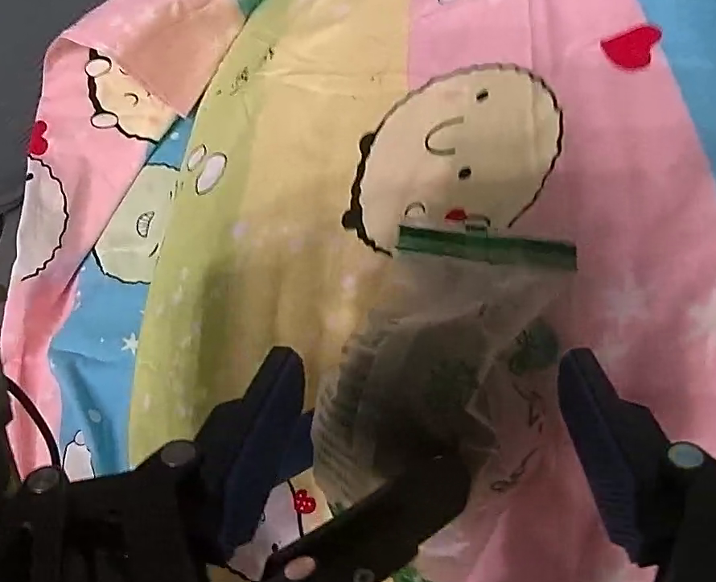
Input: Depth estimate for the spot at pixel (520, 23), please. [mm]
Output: about 204 millimeters
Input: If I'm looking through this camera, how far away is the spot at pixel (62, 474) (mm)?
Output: about 79 millimeters
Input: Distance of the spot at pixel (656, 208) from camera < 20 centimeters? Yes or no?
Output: yes
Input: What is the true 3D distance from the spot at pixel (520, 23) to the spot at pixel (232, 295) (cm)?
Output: about 21.7 centimeters
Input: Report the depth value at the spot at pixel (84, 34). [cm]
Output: about 33.0 centimeters
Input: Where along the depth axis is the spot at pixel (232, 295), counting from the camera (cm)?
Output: about 28.7 centimeters
